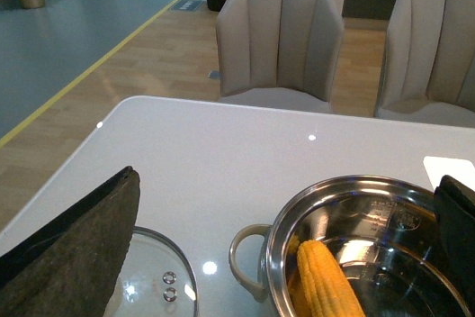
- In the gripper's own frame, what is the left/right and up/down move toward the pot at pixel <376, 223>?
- Right by 13.5 centimetres, down by 25.5 centimetres.
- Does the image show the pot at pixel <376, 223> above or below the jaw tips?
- Below.
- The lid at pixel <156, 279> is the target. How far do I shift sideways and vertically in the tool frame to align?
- Left by 13.3 centimetres, down by 35.5 centimetres.
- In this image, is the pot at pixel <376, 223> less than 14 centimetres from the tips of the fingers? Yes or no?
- No.
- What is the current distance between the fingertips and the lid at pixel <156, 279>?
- 43.4 centimetres.
